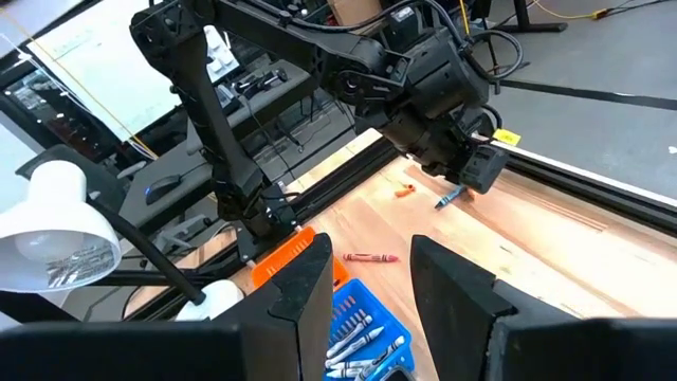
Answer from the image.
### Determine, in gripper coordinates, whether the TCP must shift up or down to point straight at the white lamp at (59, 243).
down

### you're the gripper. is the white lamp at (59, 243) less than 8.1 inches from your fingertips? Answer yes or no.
no

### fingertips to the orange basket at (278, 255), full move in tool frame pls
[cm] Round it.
left: 11 centimetres, then down: 22 centimetres, then forward: 36 centimetres

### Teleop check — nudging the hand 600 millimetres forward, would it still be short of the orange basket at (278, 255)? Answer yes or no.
no

